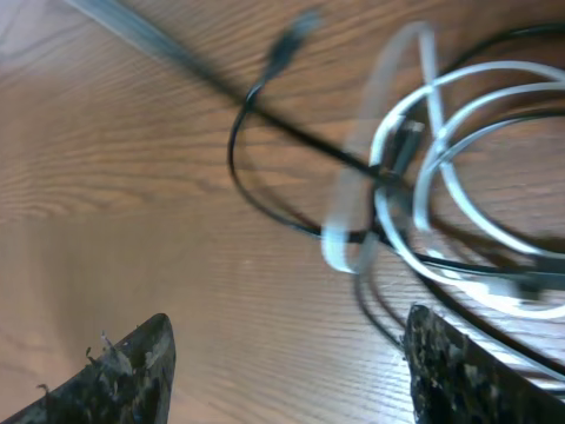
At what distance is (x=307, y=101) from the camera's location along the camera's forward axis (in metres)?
0.239

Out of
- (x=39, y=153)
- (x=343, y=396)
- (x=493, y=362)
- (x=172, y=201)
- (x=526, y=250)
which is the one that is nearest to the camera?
(x=493, y=362)

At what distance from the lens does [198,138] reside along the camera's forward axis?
0.304 meters

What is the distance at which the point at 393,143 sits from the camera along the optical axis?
20.8 centimetres

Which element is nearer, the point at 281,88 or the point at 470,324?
the point at 470,324

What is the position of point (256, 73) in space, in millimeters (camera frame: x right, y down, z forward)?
(-18, -96, 263)

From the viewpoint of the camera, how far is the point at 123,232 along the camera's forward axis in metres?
0.383

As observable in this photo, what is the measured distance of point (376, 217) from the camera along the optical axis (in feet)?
0.712

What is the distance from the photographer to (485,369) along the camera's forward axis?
6.5 cm

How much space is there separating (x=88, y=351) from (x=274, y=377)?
28.9cm

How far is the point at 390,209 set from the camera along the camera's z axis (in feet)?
0.694

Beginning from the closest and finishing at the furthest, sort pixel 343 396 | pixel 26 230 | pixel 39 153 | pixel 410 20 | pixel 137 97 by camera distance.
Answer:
1. pixel 410 20
2. pixel 343 396
3. pixel 137 97
4. pixel 39 153
5. pixel 26 230

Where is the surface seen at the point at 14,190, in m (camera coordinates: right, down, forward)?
(-0.399, -0.032, 0.560)

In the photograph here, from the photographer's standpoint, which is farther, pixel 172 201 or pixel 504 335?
pixel 172 201

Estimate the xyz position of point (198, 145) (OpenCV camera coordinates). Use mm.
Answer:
(-67, -53, 304)

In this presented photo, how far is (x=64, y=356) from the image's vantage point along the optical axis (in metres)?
0.494

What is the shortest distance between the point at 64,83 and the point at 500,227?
0.471 meters

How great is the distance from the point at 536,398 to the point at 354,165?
0.573 feet

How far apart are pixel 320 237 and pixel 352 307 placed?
47mm

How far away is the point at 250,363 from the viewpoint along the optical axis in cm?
28.6

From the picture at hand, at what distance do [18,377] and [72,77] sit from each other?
49.7 cm

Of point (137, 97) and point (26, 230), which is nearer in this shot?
point (137, 97)
